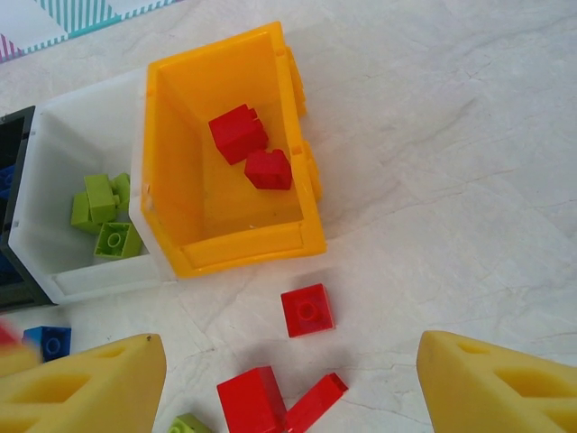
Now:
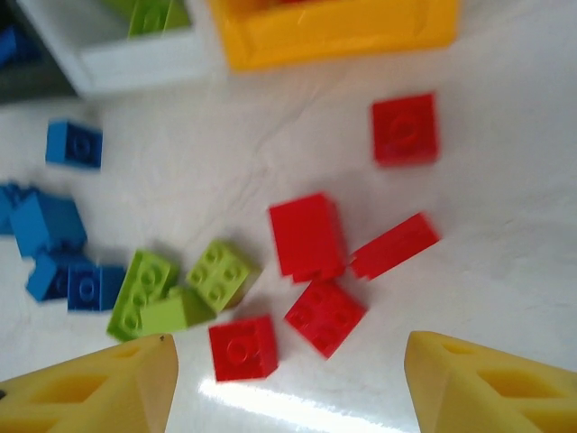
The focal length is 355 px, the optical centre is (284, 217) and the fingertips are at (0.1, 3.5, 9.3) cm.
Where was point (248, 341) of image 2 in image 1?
out of view
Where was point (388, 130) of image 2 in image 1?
[296, 311]
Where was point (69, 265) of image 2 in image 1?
out of view
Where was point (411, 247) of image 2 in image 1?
[329, 400]
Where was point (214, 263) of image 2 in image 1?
out of view
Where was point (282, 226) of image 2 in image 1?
[230, 399]
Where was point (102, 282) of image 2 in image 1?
out of view
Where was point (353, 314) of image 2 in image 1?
out of view
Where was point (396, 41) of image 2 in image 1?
[289, 252]
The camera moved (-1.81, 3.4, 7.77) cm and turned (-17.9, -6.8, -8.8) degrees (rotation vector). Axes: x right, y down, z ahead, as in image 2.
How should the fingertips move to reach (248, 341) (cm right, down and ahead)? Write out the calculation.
Same point in image 1: out of view, so can't triangulate
Depth by eye ≈ 19.5 cm
Right of the camera = (x - centre x) * depth / focal length = (248 - 284) * 19.5 / 355 = -2.0 cm
Down from the camera = (y - centre y) * depth / focal length = (341 - 217) * 19.5 / 355 = 6.8 cm
From the fingertips = (right, down, depth) - fingertips = (-2.0, 6.8, 19.5) - (0.1, 3.5, 9.3) = (-2.1, 3.3, 10.2) cm
Is that point where the fingertips would close? no
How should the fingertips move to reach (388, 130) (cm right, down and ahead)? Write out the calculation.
Same point in image 1: (296, 311)
Lens distortion: small
Corrected for the turn = (296, 311) rotated by (17.9, 6.8, 8.8) degrees = (332, 203)
Parallax in y = 203 - 130 = 73 px
Pixels from centre = 203 - 217 = -14 px
Depth = (focal length * move down - pixels from centre * move ahead) / parallax = (355 * 3.4 - (-14) * 7.77) / 73 = (1207 - (-108.78)) / 73 = 1315.78 / 73 = 18.0 cm
Right of the camera = (x - centre x) * depth / focal length = (388 - 284) * 18.0 / 355 = 5.3 cm
Down from the camera = (y - centre y) * depth / focal length = (130 - 217) * 18.0 / 355 = -4.4 cm
From the fingertips = (right, down, depth) - fingertips = (5.3, -4.4, 18.0) - (0.1, 3.5, 9.3) = (5.2, -7.9, 8.7) cm
Is that point where the fingertips would close? no
